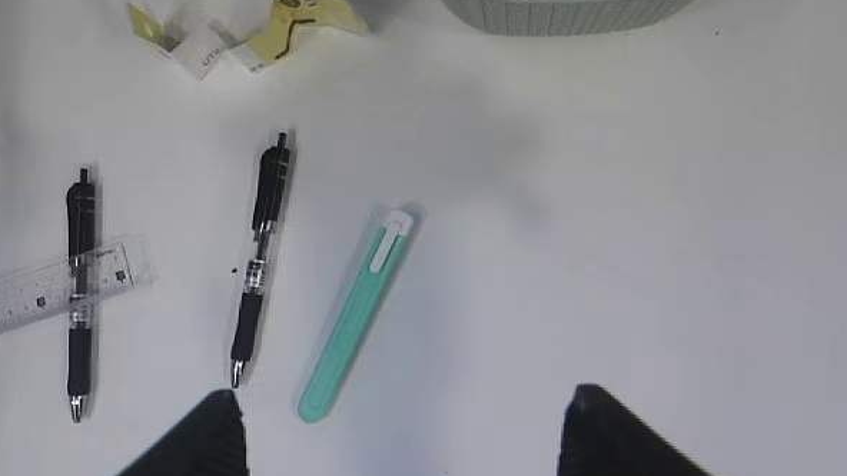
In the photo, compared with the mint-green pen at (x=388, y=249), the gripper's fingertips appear lower.
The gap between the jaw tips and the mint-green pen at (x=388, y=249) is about 263mm.
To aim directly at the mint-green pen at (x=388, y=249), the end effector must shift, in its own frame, down.
